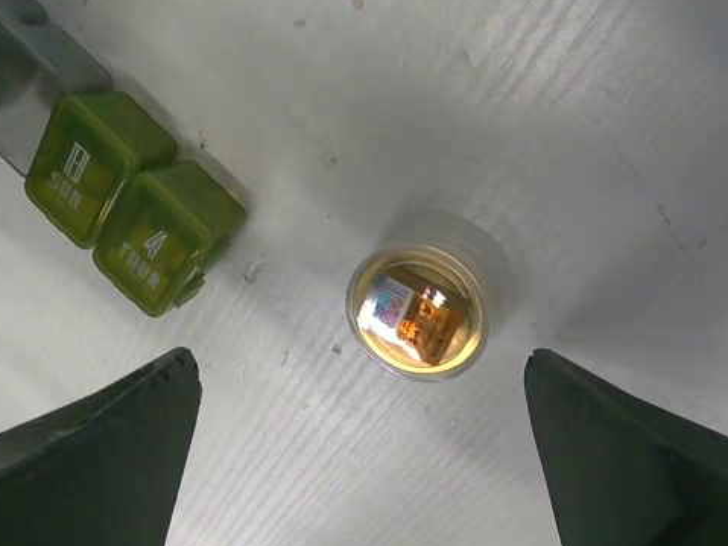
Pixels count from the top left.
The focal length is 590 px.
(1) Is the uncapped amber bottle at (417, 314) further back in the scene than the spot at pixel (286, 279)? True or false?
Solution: False
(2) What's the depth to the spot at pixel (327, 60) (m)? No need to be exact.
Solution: 0.15 m
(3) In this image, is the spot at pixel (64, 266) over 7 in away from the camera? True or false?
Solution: True
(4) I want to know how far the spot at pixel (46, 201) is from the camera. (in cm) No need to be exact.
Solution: 18 cm
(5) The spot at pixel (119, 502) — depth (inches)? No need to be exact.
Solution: 4 in
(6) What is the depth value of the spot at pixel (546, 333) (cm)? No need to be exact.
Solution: 16 cm
